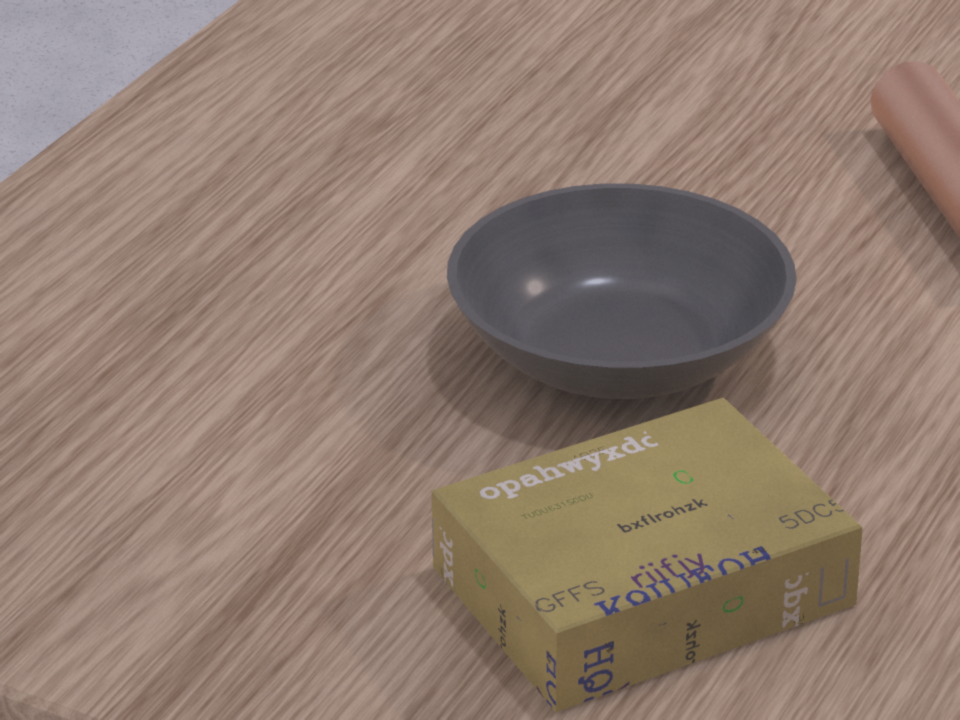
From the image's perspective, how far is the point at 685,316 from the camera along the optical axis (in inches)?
34.77

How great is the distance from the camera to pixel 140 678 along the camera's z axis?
2.449 ft

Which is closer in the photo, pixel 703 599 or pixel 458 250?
pixel 703 599

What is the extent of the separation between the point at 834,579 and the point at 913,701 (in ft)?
0.136

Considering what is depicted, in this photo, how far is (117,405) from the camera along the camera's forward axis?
85.2cm

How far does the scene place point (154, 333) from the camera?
2.904 ft

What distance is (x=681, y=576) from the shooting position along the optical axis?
2.413 feet

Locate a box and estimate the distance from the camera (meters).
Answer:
[643,551], 0.745 meters

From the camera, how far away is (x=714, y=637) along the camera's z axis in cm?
74.7

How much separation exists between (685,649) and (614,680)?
0.071ft

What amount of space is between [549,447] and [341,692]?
0.124 meters

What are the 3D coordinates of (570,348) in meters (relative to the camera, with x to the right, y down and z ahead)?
(0.028, -0.004, 0.869)

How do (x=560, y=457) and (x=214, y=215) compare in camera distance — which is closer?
(x=560, y=457)

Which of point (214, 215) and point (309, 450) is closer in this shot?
point (309, 450)

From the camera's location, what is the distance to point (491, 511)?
29.91 inches

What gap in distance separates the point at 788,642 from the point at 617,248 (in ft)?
0.607

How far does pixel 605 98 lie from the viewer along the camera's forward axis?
3.316 feet

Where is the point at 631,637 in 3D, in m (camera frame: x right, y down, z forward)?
(0.039, 0.072, 0.732)
